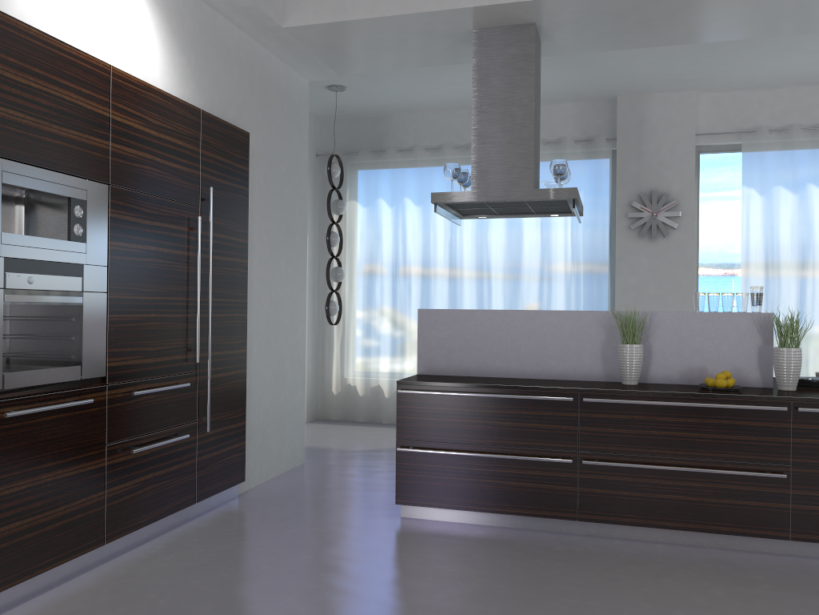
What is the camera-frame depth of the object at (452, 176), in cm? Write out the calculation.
Edge pixels: (457, 163), (451, 191)
True size across the view ≈ 20.0 cm
Size in the image = √((457 - 451)² + (191 - 163)²) = 29 px
Focal length ≈ 710 px
Depth = focal length · true size / size in the image = 710 · 20.0 / 29 = 489.7 cm
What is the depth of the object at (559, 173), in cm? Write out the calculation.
Edge pixels: (554, 159), (561, 187)
True size across the view ≈ 19.4 cm
Size in the image = √((561 - 554)² + (187 - 159)²) = 29 px
Depth = focal length · true size / size in the image = 710 · 19.4 / 29 = 475.0 cm
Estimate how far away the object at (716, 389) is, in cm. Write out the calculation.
Edge pixels: (699, 386), (740, 389)
True size across the view ≈ 23.9 cm
Size in the image = √((740 - 699)² + (389 - 386)²) = 41 px
Depth = focal length · true size / size in the image = 710 · 23.9 / 41 = 413.9 cm
